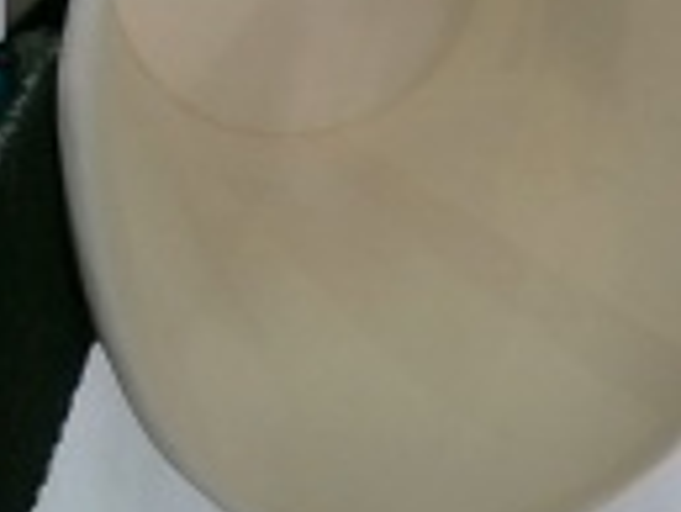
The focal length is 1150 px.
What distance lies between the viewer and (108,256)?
3.35 inches

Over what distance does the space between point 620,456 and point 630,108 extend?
1.33 inches

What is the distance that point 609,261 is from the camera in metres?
0.108

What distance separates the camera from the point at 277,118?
14.2cm

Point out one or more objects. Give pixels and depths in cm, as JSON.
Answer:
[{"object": "cup", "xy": [440, 219], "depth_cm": 12.2}]

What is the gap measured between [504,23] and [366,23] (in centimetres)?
1.7

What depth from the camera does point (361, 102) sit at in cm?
14.1

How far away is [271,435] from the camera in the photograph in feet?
0.309

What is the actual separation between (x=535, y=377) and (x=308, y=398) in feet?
0.068

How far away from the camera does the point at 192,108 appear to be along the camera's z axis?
141mm

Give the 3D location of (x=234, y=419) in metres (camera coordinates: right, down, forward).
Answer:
(-0.008, 0.013, 0.093)

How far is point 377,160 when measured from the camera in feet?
0.438

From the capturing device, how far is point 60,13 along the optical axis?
0.365ft

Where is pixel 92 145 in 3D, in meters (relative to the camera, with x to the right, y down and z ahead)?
(-0.018, -0.008, 0.081)
